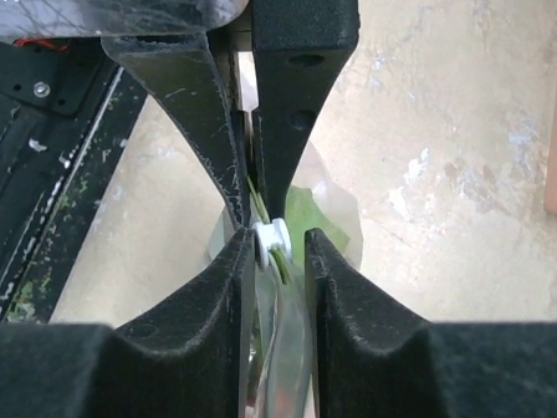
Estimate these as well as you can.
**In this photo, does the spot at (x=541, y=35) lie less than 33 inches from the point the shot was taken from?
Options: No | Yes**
Yes

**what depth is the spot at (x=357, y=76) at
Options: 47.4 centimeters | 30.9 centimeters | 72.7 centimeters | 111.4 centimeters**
47.4 centimeters

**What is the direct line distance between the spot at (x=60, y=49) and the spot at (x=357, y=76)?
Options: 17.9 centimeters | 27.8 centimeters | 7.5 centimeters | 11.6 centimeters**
27.8 centimeters

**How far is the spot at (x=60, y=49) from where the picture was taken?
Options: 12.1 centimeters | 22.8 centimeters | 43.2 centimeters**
43.2 centimeters

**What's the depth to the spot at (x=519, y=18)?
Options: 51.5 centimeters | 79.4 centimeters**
51.5 centimeters

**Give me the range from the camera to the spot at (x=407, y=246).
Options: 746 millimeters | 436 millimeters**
436 millimeters

